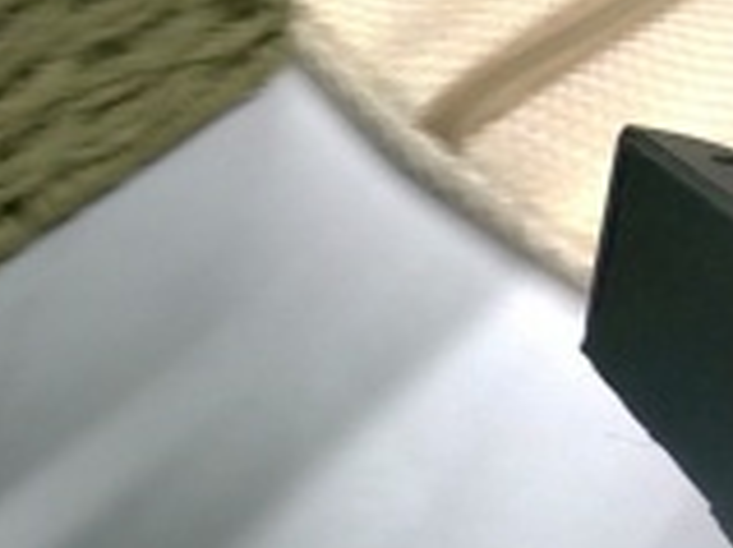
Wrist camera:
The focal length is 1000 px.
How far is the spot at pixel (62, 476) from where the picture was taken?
5.2 inches
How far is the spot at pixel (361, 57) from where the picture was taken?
7.4 inches
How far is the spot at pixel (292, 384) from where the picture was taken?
5.8 inches
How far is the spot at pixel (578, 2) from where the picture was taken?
7.9 inches
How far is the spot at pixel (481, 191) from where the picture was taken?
6.9 inches
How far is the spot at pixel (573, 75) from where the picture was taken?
7.5 inches
